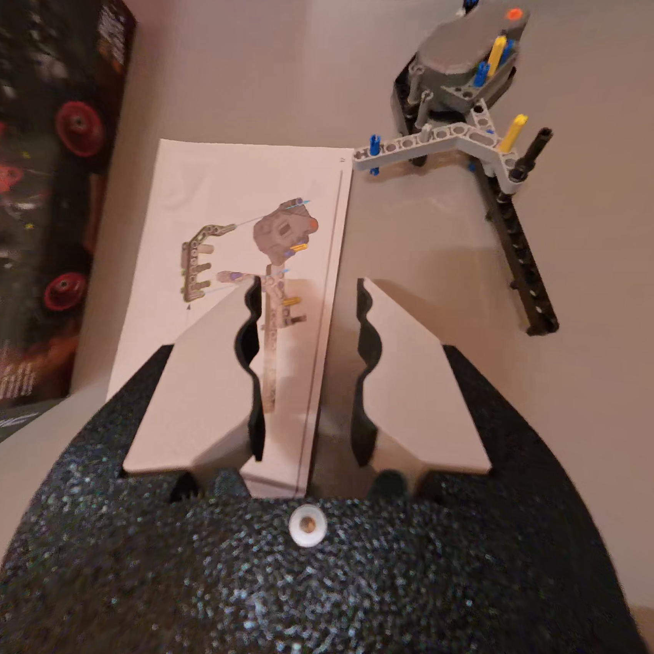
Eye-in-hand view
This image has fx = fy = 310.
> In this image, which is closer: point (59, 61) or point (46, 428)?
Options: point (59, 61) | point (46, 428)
point (59, 61)
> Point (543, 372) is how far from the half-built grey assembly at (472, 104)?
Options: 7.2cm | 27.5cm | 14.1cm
14.1cm
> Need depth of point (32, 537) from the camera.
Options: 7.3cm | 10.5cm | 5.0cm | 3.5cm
5.0cm
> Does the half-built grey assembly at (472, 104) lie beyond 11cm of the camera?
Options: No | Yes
Yes
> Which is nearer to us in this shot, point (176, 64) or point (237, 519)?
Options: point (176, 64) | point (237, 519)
point (237, 519)
